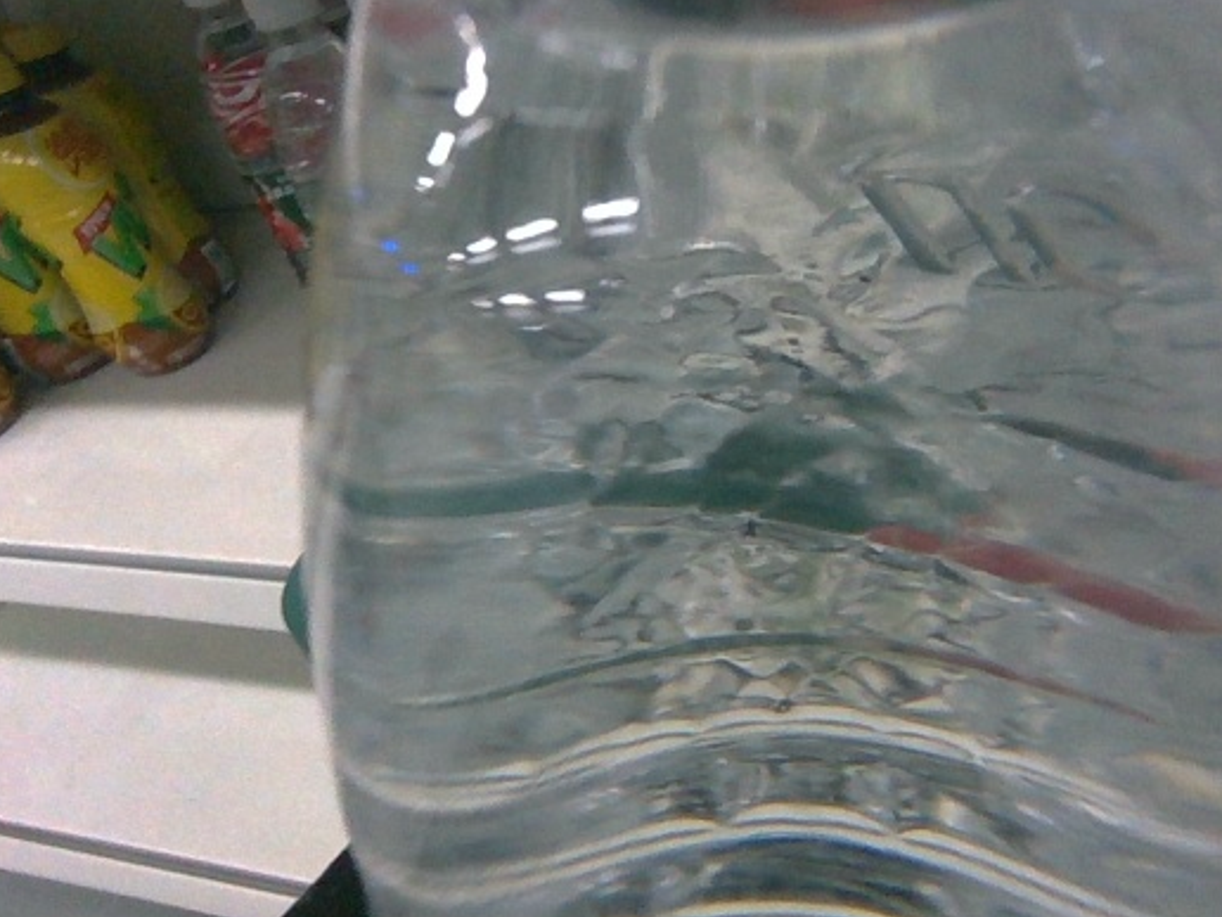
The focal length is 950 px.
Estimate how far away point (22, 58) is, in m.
0.550
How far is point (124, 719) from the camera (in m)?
0.736
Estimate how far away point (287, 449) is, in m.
0.530
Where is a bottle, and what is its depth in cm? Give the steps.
Location: (41, 164)
Edge pixels: (37, 241), (119, 181)
Span in pixels = √((119 - 37)² + (241 - 181)²) = 102 px
True span ≈ 5.7 cm
Distance = focal length × true span / span in pixels = 950 × 5.7 / 102 = 53.1 cm
